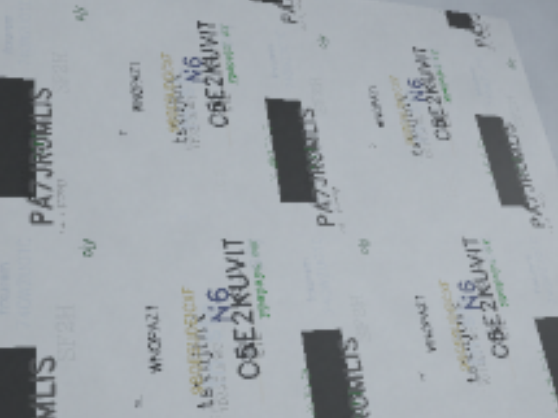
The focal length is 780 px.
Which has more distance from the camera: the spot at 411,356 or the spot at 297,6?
The spot at 297,6.
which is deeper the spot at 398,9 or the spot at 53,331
The spot at 398,9.
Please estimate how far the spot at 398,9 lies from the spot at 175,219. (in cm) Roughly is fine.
15 cm.
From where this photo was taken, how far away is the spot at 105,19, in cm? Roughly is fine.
29 cm.
